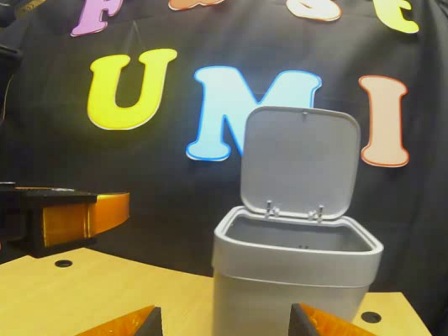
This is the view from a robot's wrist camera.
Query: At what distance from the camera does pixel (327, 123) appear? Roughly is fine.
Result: approx. 417 mm
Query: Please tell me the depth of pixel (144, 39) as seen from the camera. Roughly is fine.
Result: approx. 790 mm
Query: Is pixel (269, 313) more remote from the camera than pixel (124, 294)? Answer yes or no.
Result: no
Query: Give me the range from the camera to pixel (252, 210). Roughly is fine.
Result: approx. 443 mm
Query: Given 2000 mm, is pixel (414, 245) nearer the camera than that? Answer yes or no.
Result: yes
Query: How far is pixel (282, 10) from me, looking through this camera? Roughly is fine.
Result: approx. 742 mm
